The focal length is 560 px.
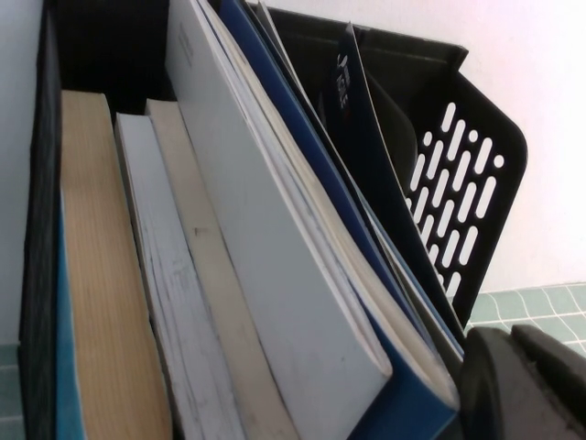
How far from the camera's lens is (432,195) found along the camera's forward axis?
15.88 inches

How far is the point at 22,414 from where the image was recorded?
417 millimetres

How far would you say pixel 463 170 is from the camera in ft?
1.236

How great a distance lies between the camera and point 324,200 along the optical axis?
0.546 feet

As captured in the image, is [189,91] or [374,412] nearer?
[374,412]

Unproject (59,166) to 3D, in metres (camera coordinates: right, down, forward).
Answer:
(-0.085, -0.021, 0.202)

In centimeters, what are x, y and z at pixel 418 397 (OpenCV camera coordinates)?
(2.8, 4.0, 12.9)

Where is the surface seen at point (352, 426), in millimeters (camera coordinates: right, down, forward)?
(14, 50, 139)

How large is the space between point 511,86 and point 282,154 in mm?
370

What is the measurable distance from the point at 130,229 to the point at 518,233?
58.1cm

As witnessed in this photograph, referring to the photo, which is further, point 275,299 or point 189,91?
point 189,91

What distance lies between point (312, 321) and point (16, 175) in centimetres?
26.0

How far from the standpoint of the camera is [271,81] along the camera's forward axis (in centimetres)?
21.5

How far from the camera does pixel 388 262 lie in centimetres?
15.4

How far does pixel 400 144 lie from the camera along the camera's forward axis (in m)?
0.307

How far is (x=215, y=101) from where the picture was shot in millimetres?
212

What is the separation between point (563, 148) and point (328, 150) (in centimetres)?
48.8

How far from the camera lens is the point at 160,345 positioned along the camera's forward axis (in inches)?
6.56

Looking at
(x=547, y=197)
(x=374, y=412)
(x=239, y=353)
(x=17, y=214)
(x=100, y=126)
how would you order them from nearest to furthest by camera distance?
(x=374, y=412), (x=239, y=353), (x=100, y=126), (x=17, y=214), (x=547, y=197)

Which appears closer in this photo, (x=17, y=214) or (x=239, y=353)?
(x=239, y=353)

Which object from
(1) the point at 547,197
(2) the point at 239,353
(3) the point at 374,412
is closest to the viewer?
(3) the point at 374,412

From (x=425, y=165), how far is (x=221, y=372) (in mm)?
278

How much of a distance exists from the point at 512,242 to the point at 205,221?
0.566 meters
